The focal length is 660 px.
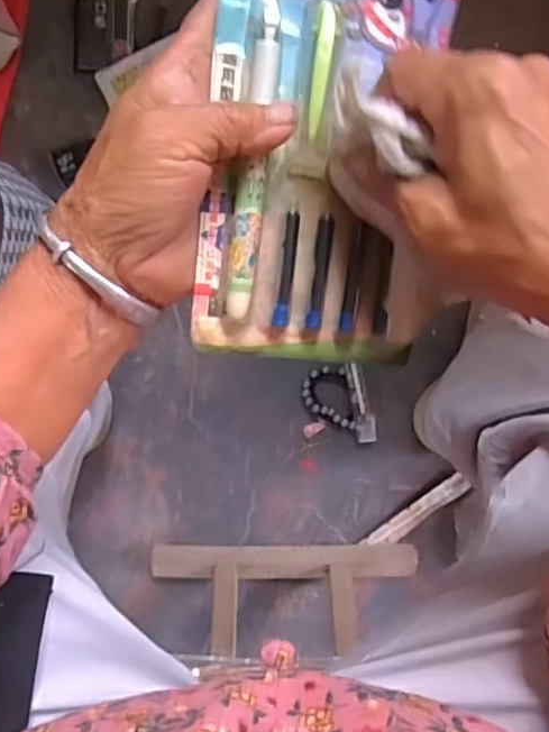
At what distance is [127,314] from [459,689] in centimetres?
24.5

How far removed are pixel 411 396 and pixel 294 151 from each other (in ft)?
1.612

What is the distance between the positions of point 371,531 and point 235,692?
49.8cm

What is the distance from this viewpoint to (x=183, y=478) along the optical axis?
73.1 cm

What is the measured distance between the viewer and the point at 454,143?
205 millimetres

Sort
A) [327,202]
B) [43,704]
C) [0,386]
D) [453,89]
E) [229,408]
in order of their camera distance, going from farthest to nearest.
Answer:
[229,408] > [43,704] > [327,202] > [0,386] > [453,89]

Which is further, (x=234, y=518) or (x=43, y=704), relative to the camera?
(x=234, y=518)

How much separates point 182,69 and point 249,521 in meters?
0.565

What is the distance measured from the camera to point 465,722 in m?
0.260

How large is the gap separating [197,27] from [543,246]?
0.155m

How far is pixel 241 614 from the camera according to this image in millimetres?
739

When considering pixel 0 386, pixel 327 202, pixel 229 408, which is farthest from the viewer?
pixel 229 408

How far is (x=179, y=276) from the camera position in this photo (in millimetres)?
254

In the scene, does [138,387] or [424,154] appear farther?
[138,387]

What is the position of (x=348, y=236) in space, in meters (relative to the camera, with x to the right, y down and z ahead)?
(0.031, -0.054, 0.271)

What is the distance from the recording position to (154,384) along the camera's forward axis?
721 mm

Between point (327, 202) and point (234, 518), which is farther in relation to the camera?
point (234, 518)

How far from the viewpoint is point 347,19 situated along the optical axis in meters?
0.259

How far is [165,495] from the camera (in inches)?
28.81

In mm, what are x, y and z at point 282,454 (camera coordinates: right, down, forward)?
(9, 97, 724)

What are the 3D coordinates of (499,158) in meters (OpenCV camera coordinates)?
(0.067, -0.062, 0.195)

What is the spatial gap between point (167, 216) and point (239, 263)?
0.034 meters

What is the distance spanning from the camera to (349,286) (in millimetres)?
276
